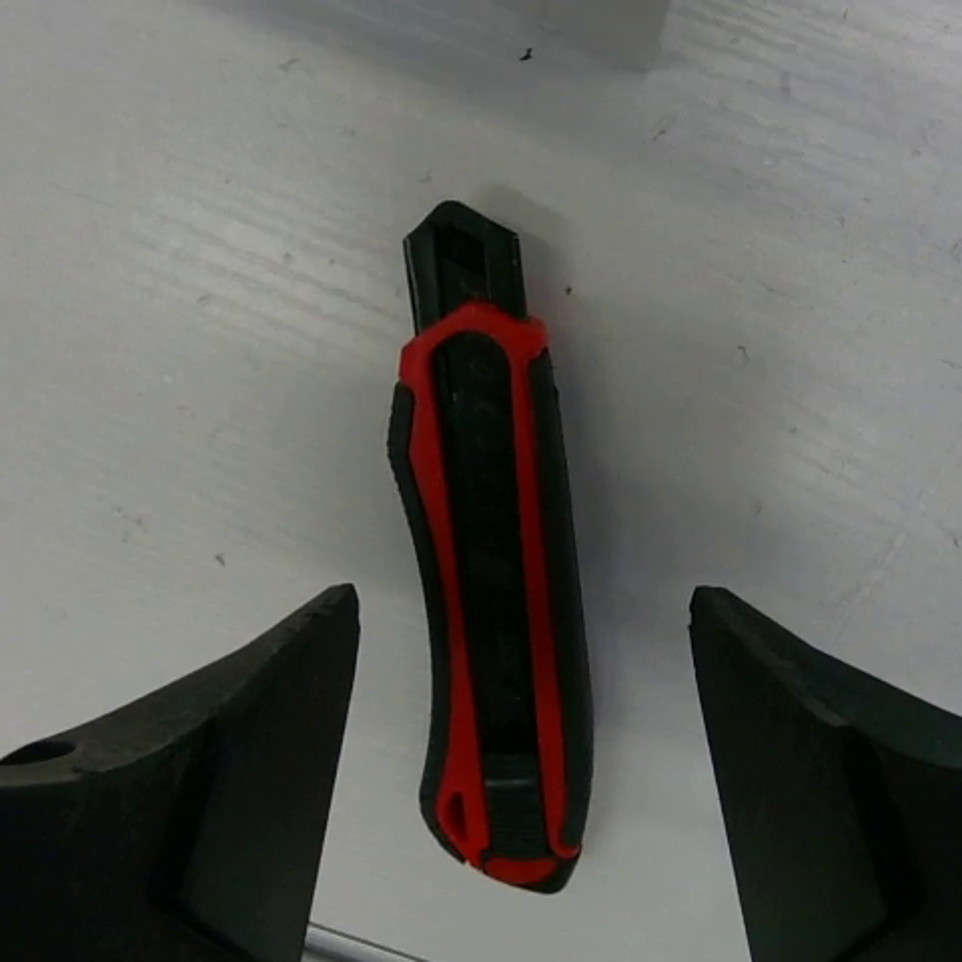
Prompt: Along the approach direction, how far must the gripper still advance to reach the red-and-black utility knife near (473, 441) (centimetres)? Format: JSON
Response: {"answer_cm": 2.0}

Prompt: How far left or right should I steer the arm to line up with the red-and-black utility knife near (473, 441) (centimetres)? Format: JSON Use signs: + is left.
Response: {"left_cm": 0.8}

